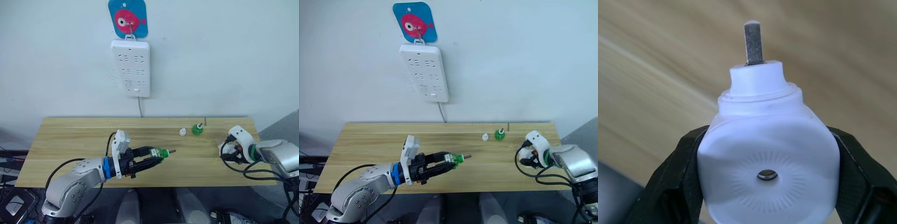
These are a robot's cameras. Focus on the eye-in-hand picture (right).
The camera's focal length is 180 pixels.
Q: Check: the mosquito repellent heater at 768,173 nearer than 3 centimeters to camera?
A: no
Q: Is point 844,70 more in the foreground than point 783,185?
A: no
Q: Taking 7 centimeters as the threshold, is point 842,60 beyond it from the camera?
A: yes
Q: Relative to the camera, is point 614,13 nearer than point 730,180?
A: no
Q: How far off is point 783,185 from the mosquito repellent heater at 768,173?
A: 0.7 centimeters
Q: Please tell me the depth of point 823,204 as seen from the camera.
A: 7.4 centimeters
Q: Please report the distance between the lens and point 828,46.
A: 12.5 centimeters
